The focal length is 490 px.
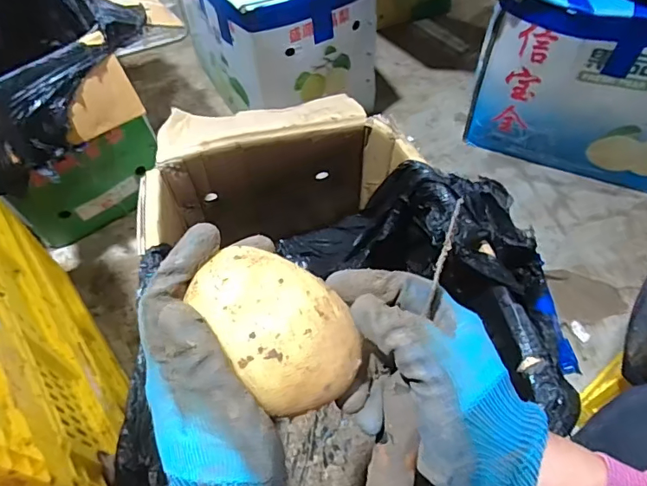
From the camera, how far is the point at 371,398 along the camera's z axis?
0.933 ft

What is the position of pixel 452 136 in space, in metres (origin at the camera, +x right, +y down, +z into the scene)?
(0.305, -0.252, 1.169)

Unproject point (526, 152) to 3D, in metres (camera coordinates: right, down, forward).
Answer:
(0.445, -0.199, 1.088)

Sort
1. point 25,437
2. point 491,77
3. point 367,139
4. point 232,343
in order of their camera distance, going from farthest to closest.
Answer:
point 491,77
point 367,139
point 25,437
point 232,343

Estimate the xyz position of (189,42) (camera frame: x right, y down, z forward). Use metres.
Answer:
(-0.381, -0.569, 1.393)

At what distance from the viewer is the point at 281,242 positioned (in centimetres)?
81.8

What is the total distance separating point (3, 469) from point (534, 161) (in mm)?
1095

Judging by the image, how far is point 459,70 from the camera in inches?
51.05

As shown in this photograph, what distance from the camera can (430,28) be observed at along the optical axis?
143.3 centimetres

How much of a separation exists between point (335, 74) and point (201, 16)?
0.316 metres

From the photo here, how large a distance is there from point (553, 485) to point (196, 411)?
181 millimetres

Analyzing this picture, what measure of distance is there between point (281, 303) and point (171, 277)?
0.058 m

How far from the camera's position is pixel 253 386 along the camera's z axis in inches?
9.57

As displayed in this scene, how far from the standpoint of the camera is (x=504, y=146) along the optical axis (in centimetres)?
110.6

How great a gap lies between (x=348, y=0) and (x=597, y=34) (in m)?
0.429

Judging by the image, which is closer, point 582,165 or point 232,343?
point 232,343

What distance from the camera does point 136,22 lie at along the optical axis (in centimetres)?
80.4

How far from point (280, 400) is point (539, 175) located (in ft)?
3.238

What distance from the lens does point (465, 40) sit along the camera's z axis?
1357 mm

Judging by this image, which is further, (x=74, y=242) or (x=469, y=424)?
(x=74, y=242)

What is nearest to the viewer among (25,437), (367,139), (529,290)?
(25,437)

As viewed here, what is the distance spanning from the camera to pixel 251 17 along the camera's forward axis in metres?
0.848

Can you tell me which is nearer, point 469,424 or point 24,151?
point 469,424
